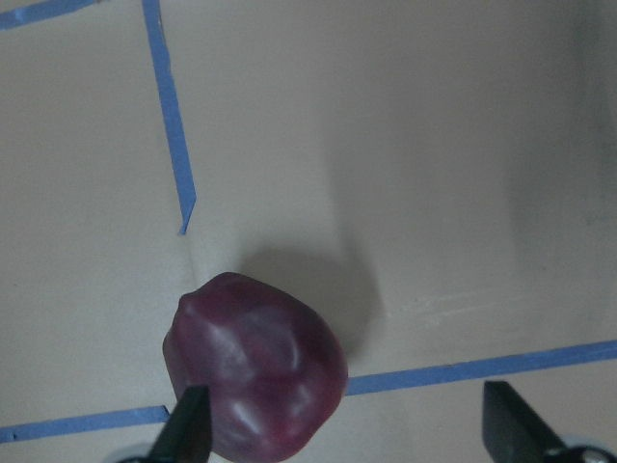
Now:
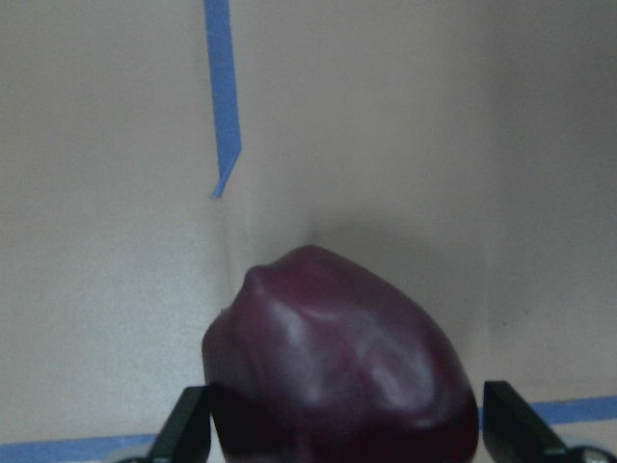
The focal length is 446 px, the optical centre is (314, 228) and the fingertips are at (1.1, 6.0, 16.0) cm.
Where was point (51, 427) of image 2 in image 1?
[85, 405]
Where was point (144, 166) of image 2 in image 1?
[130, 216]
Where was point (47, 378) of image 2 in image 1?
[80, 372]
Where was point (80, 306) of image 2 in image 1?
[97, 319]
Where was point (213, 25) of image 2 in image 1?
[167, 111]
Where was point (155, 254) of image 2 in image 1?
[144, 278]
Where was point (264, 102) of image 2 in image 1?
[209, 164]
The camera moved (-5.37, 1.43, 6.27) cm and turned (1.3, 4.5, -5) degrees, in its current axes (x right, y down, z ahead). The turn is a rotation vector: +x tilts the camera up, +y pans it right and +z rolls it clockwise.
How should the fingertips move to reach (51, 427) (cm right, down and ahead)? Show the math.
Same point in image 1: (85, 405)
Lens distortion: small
Corrected for the turn = (85, 405) rotated by (-1.3, -4.5, 5) degrees = (20, 402)
Parallax in x = 20 - 51 = -31 px
Pixels from centre = 20 - 314 = -294 px
Depth = (focal length · move right - pixels from centre · move ahead) / parallax = (446 · (-5.37) - (-294) · 6.27) / (-31) = (-2395.02 - (-1843.38)) / (-31) = -551.64 / (-31) = 17.8 cm
Right of the camera = (x - centre x) · depth / focal length = (51 - 314) · 17.8 / 446 = -10.5 cm
Down from the camera = (y - centre y) · depth / focal length = (427 - 228) · 17.8 / 446 = 7.9 cm
From the fingertips = (right, down, depth) - fingertips = (-10.5, 7.9, 17.8) - (1.1, 6.0, 16.0) = (-11.6, 1.9, 1.8) cm
Between the fingers? no
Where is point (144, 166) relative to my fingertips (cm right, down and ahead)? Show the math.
Same point in image 1: (130, 216)
Lens distortion: small
Corrected for the turn = (130, 216) rotated by (-1.3, -4.5, 5) degrees = (89, 208)
Parallax in x = 89 - 144 = -55 px
Pixels from centre = 89 - 314 = -225 px
Depth = (focal length · move right - pixels from centre · move ahead) / parallax = (446 · (-5.37) - (-225) · 6.27) / (-55) = (-2395.02 - (-1410.75)) / (-55) = -984.27 / (-55) = 17.9 cm
Right of the camera = (x - centre x) · depth / focal length = (144 - 314) · 17.9 / 446 = -6.8 cm
Down from the camera = (y - centre y) · depth / focal length = (166 - 228) · 17.9 / 446 = -2.5 cm
From the fingertips = (right, down, depth) - fingertips = (-6.8, -2.5, 17.9) - (1.1, 6.0, 16.0) = (-7.9, -8.5, 1.9) cm
Between the fingers? no
